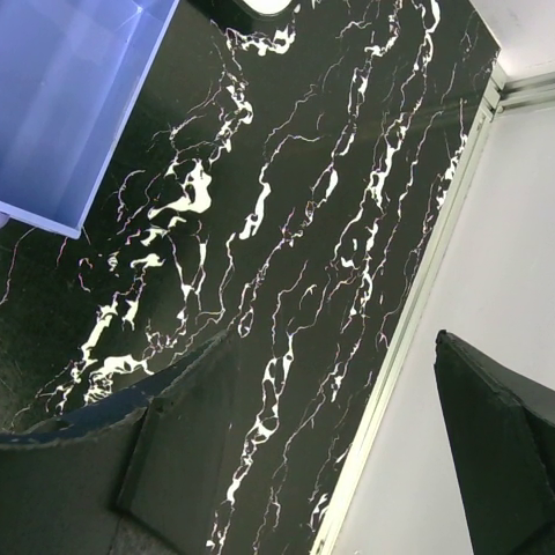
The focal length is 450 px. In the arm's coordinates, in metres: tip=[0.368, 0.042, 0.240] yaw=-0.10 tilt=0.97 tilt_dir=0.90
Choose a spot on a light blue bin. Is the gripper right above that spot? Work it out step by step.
Light blue bin: pixel (56, 68)
Spot straight below the gripper: (143, 285)
Offset right in the picture: about -0.048 m
Offset up in the picture: about 0.140 m
Picture right, in the arm's axes = (cos(yaw), sin(yaw)) = (cos(-0.10), sin(-0.10)) = (0.995, -0.100)
Picture up, in the arm's axes = (-sin(yaw), cos(yaw)) = (0.100, 0.995)
Move = offset right * picture right + offset up * picture up = -0.048 * (0.995, -0.100) + 0.140 * (0.100, 0.995) = (-0.034, 0.144) m
Goal = tip + move = (0.368, 0.042) + (-0.034, 0.144) = (0.334, 0.186) m
Length of the move = sqrt((-0.034)^2 + 0.144^2) = 0.148 m
Lined up (within 0.02 m)? 0.148 >= 0.02, so no
